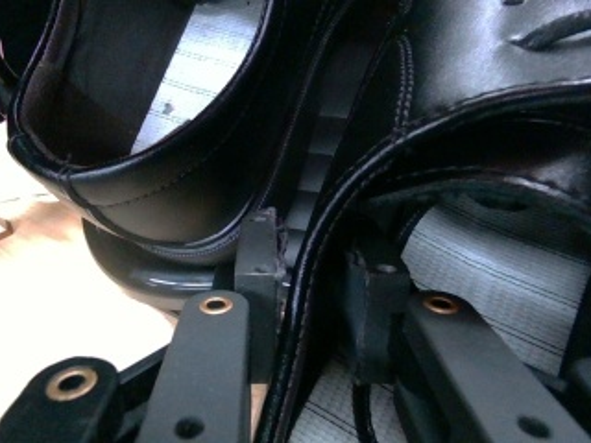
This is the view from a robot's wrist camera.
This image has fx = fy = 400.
Query: Estimate the real-world distance between the black shoe at (455,167) and the spot at (54,117). Give it in inches.
Result: 4.8
Query: Estimate the real-world distance between the spot at (213,122) and the spot at (410,189). Give it in inches.
Result: 2.3
Query: Estimate the real-world distance between the spot at (161,23) and the spot at (253,170). Give it in inches.
Result: 3.4
Query: Estimate the real-world distance between the spot at (268,340) and the spot at (270,275). Give it in inches.
Result: 0.5
